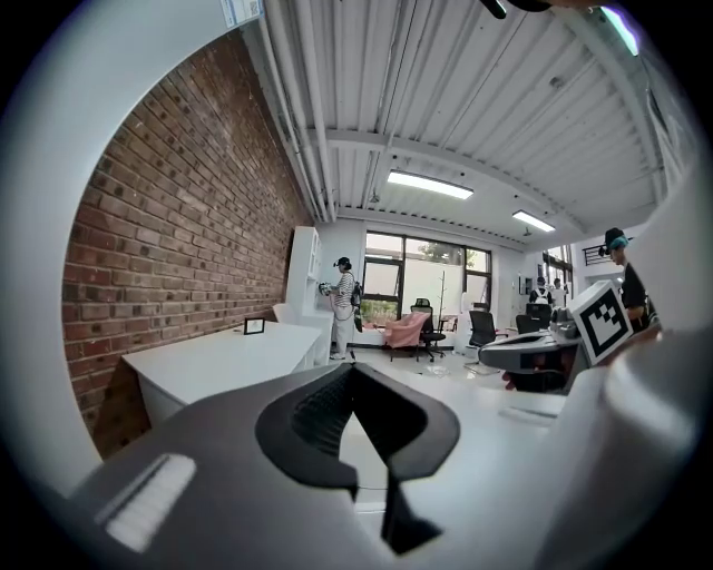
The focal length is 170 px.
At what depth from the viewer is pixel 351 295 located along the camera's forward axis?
8.975 ft

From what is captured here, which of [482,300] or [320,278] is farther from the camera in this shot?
[482,300]

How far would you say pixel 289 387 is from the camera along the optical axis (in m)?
0.070

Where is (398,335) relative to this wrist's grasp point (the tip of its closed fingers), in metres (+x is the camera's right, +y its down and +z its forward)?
(0.779, 0.847, 2.666)

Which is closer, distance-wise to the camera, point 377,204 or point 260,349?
point 260,349

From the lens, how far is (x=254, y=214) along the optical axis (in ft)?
3.899

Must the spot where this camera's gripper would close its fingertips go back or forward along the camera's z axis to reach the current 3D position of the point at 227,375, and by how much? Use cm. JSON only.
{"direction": "forward", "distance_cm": 35.6}

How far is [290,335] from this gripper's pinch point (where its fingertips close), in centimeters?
114.3

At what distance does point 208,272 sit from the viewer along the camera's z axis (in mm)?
792

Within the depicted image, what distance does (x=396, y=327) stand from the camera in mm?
2798

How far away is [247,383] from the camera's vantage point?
0.458 meters

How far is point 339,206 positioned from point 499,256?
447.3 cm

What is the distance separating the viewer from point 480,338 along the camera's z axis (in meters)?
2.340

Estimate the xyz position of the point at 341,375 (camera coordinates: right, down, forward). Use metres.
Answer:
(-0.007, 0.055, 0.093)

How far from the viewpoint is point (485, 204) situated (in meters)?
2.511

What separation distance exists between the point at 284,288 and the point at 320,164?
1756 mm

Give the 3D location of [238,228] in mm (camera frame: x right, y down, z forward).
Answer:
(-798, -387, 1022)

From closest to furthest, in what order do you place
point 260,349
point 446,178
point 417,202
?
point 260,349
point 446,178
point 417,202

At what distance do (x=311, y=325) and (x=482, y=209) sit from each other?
3.775 meters

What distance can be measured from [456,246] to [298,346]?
4.480 m

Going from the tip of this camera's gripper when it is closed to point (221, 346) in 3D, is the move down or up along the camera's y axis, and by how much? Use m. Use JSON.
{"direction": "down", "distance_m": 0.262}

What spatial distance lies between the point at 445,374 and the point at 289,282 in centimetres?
258.3

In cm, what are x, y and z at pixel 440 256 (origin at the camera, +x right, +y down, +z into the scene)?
(218.3, -67.3, 387.0)

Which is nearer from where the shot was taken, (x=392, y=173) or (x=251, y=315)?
(x=251, y=315)

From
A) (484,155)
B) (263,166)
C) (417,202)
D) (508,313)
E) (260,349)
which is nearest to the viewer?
(260,349)

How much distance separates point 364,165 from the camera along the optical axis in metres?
2.110

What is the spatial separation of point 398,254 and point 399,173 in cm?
219.7
